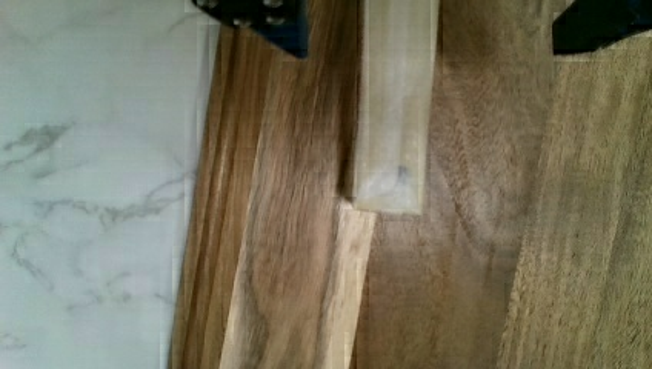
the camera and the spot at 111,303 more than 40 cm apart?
No
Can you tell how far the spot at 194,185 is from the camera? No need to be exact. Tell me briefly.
The camera is separated from the spot at 194,185 by 25 cm.
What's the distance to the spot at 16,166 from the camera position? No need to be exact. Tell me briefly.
The spot at 16,166 sits 25 cm from the camera.
